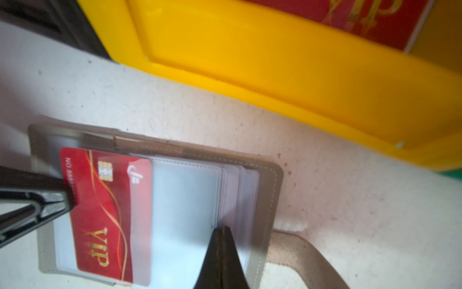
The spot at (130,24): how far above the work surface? approximately 4.2 centimetres
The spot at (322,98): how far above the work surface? approximately 3.7 centimetres
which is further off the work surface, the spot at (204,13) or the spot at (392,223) the spot at (204,13)
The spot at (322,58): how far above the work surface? approximately 4.3 centimetres
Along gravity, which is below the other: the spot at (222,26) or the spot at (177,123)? the spot at (177,123)
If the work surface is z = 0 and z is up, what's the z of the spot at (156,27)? approximately 4.1 centimetres
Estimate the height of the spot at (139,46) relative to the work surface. approximately 3.8 centimetres
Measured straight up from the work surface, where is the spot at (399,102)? approximately 4.1 centimetres
